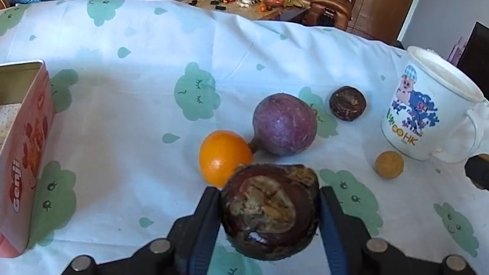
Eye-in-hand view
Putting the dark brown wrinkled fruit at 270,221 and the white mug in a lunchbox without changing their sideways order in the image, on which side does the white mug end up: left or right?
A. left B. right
B.
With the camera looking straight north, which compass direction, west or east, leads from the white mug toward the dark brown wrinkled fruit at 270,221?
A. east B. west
B.
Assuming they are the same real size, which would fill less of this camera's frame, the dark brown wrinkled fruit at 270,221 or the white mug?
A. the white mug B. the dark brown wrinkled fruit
A.
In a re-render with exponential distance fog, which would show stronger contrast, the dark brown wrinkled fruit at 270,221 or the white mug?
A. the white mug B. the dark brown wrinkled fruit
B.
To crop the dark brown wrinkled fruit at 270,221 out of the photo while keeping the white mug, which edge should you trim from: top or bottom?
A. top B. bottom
B.
